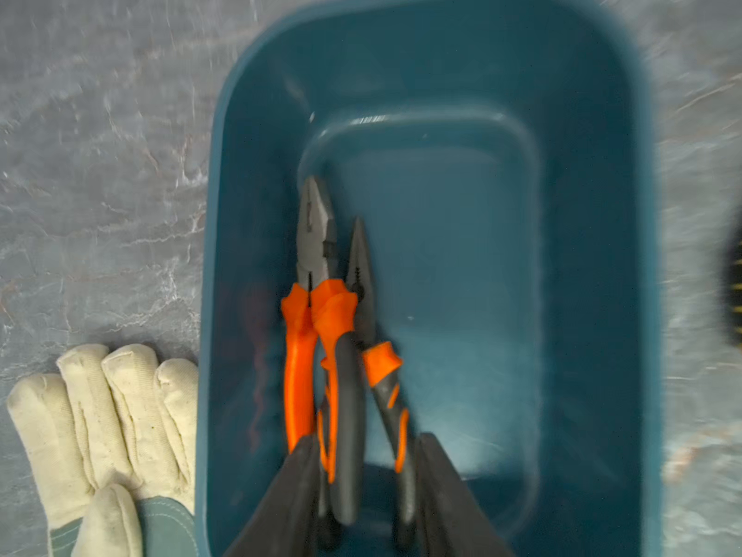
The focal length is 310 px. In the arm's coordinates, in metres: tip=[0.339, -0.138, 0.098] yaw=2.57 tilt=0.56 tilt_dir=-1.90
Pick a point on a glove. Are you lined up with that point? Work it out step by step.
Glove: pixel (103, 411)
Where the gripper would land: (379, 390)
Offset right in the image ~ -0.174 m
Offset up in the image ~ -0.022 m
Image right, in the arm's axes = (cos(yaw), sin(yaw)) = (cos(2.57), sin(2.57)) = (-0.841, 0.541)
Image up, in the arm's axes = (-sin(yaw), cos(yaw)) = (-0.541, -0.841)
Move = offset right * image right + offset up * image up = -0.174 * (-0.841, 0.541) + (-0.022) * (-0.541, -0.841) = (0.158, -0.076) m
Goal = tip + move = (0.339, -0.138) + (0.158, -0.076) = (0.497, -0.214) m
Distance to move = sqrt(0.158**2 + (-0.076)**2) = 0.175 m
Lined up (within 0.02 m)? 0.175 >= 0.02, so no
